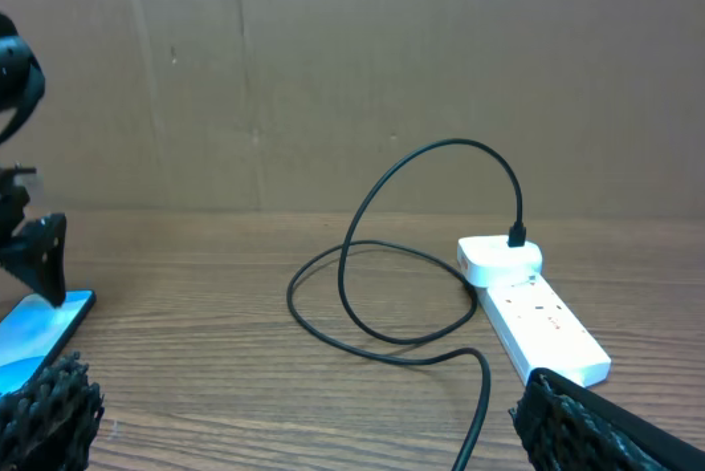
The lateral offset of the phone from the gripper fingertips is 10.3 inches to the left.
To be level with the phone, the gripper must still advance 9.0 inches.
